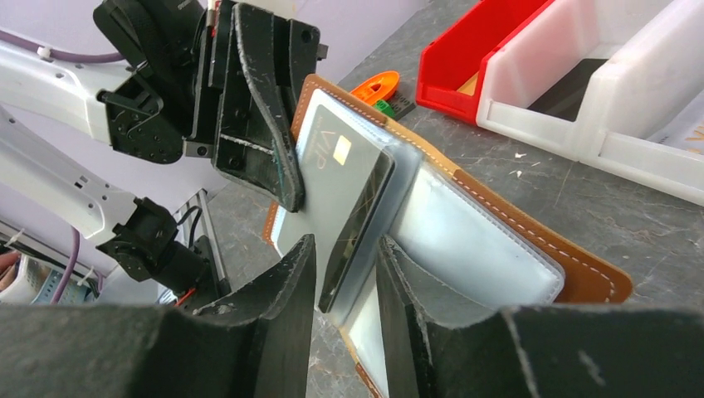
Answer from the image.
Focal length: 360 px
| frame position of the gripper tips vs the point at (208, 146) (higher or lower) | lower |
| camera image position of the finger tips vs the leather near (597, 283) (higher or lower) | higher |
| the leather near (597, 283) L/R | right |
